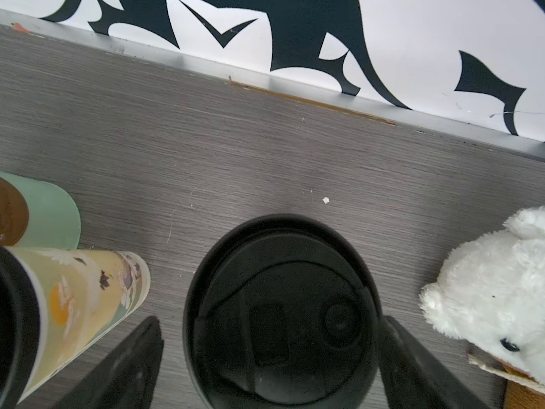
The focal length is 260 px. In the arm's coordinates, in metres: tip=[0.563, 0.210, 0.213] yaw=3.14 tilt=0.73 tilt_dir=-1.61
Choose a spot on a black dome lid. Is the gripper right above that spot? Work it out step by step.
Black dome lid: at (281, 312)
Spot straight below the gripper: (275, 328)
Offset right in the image ≈ 0.002 m
Offset up in the image ≈ 0.006 m
Image right, in the arm's axes = (cos(yaw), sin(yaw)) = (cos(3.14), sin(3.14)) = (-1.000, 0.002)
Image up, in the arm's axes = (-sin(yaw), cos(yaw)) = (-0.002, -1.000)
Move = offset right × image right + offset up × image up = 0.002 × (-1.000, 0.002) + 0.006 × (-0.002, -1.000) = (-0.002, -0.006) m
Goal = tip + move = (0.563, 0.210) + (-0.002, -0.006) = (0.561, 0.204) m
Length of the move = √((-0.002)² + (-0.006)²) = 0.006 m
Lined up (within 0.02 m)? 0.006 < 0.02, so yes
